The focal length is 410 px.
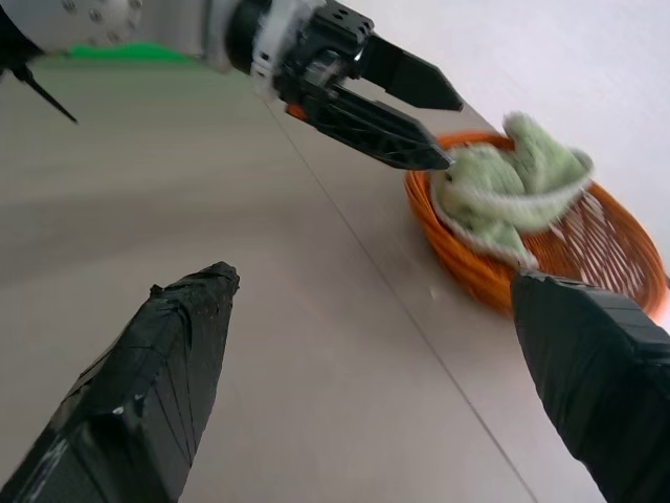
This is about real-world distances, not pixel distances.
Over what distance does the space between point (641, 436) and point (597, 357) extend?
1.2 centimetres

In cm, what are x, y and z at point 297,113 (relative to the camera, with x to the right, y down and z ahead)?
(-1.8, -7.8, 23.4)

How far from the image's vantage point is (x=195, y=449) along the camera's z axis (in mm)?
76

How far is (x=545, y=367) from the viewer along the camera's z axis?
0.084 m

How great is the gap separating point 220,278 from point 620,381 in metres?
0.078

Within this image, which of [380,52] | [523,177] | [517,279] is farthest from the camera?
[523,177]

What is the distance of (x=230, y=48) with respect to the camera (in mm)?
232

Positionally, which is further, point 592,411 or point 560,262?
point 560,262

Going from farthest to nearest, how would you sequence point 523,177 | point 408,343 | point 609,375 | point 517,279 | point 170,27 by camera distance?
point 523,177
point 408,343
point 170,27
point 517,279
point 609,375

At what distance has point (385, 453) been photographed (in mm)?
296

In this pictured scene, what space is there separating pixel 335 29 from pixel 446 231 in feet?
0.821

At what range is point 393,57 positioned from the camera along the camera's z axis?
0.911ft

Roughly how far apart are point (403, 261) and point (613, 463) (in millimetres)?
363

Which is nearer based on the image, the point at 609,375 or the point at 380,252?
the point at 609,375

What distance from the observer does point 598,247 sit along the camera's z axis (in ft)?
1.498

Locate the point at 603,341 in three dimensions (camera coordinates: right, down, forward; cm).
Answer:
(4.5, 1.5, 6.8)

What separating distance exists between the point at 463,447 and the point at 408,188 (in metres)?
0.246

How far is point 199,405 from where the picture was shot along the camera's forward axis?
0.078m

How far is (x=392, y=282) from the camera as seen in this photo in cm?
40.5

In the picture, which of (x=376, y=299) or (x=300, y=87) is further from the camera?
(x=376, y=299)

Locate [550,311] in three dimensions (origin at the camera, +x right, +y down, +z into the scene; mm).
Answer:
(45, 12, 83)

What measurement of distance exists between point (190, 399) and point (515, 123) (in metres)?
0.503

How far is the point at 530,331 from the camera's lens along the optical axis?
3.57 inches
